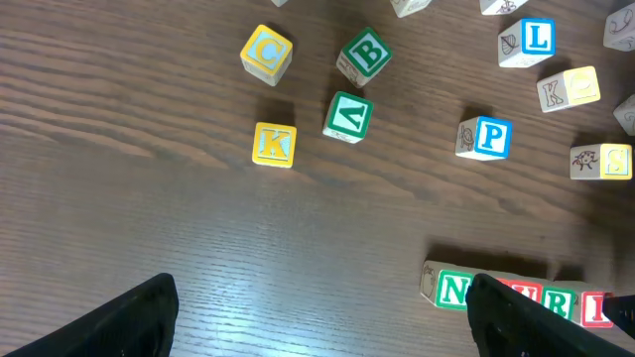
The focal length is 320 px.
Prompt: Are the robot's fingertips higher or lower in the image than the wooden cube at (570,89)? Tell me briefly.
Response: The robot's fingertips are lower in the image.

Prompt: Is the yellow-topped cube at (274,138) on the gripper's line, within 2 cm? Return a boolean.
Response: False

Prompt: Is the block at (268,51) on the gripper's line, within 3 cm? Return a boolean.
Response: False

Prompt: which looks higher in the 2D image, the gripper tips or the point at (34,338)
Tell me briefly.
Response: The gripper tips are higher in the 2D image.

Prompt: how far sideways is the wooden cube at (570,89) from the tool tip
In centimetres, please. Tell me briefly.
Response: 21.0 cm to the right, roughly.

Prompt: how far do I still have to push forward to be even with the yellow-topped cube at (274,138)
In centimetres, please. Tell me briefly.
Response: The yellow-topped cube at (274,138): 15.8 cm.

